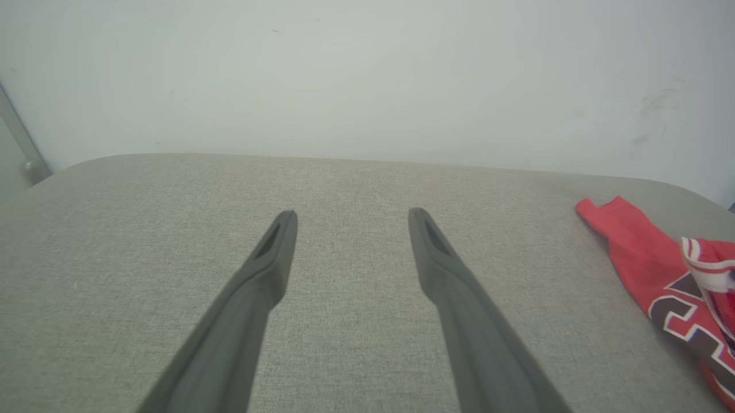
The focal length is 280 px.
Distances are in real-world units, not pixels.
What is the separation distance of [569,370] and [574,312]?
0.185ft

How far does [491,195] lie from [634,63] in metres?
0.522

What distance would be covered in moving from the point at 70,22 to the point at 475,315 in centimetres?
76.0

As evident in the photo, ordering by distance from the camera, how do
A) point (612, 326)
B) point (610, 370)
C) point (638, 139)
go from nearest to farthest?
point (610, 370) → point (612, 326) → point (638, 139)

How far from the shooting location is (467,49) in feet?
1.743

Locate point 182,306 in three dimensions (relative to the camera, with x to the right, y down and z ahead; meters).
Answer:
(-0.138, 0.082, 0.210)

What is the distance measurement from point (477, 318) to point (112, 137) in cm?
78.9

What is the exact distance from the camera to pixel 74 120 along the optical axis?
56.1cm

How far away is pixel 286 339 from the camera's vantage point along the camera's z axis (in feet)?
0.645

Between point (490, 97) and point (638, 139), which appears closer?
point (490, 97)

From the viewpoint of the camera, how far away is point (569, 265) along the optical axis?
0.905ft

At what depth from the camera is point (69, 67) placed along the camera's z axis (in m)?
0.505

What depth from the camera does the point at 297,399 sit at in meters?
0.169

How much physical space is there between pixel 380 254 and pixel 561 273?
0.177m

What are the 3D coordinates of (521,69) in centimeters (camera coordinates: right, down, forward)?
(31.6, -26.0, 55.8)

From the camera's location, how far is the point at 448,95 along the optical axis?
57.8cm

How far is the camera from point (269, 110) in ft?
1.887

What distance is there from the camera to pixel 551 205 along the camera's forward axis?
0.370 meters

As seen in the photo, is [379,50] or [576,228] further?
[379,50]

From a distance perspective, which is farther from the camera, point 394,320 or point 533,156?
point 533,156

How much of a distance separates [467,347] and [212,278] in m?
0.230

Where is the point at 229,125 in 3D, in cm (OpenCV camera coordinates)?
(-28.3, -15.2, 58.9)

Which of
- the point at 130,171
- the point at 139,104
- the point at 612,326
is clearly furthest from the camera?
the point at 139,104
